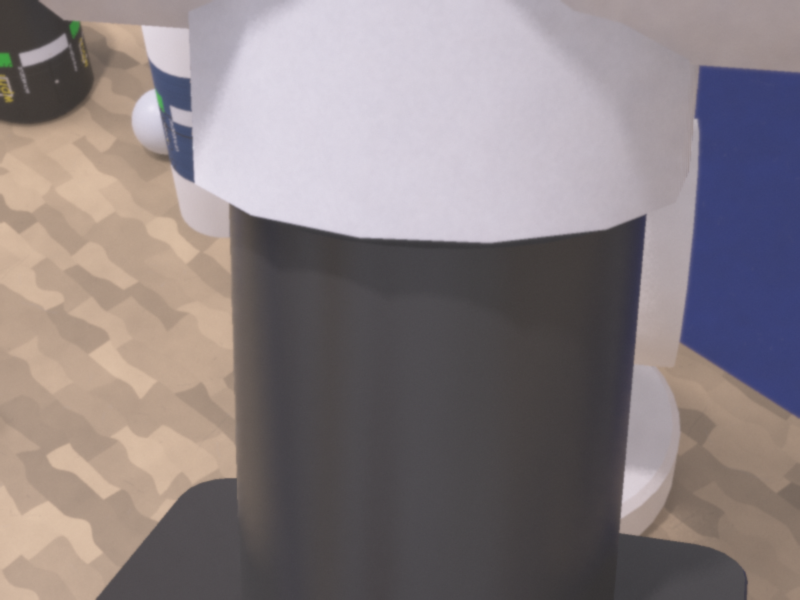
Along the optical axis, what's the offset from the spot at (71, 401) to the spot at (109, 112)? Use a full sentence.
Answer: Subtracting the depth of the spot at (71, 401) from that of the spot at (109, 112) gives 0.157 m.
How far do you reckon the spot at (109, 112) is from the spot at (21, 582)? Use a full sentence.
Answer: The direct distance between the spot at (109, 112) and the spot at (21, 582) works out to 0.339 m.
How far away does the spot at (24, 61) sit from the point where this was shot? Use a full sentence.
Answer: Along the camera's viewing axis, the spot at (24, 61) is 0.839 m out.
Along the viewing direction, how far away is the spot at (199, 227)? Tell me briefly.
Answer: The depth of the spot at (199, 227) is 0.803 m.
